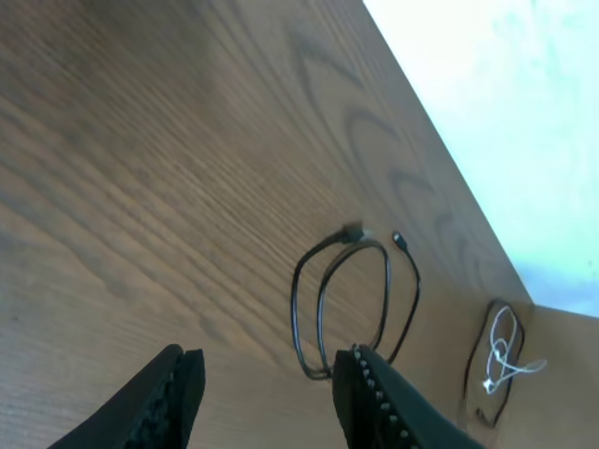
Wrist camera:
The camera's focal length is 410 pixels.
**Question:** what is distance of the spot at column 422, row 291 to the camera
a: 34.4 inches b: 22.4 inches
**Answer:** b

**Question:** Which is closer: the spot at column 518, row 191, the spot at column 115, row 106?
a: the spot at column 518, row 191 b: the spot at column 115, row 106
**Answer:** b

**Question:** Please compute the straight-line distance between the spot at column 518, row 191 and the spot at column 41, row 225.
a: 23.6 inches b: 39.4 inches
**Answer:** a

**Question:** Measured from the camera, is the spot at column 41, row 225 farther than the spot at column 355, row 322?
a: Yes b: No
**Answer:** b

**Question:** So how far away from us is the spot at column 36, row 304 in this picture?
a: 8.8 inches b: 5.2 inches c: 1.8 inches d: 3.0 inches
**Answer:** a

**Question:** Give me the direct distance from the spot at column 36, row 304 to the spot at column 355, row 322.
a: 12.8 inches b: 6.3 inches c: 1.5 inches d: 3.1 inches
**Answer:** a

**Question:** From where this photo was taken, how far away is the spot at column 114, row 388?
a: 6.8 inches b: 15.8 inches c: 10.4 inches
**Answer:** c

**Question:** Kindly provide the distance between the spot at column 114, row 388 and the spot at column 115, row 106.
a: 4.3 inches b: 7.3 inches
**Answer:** b

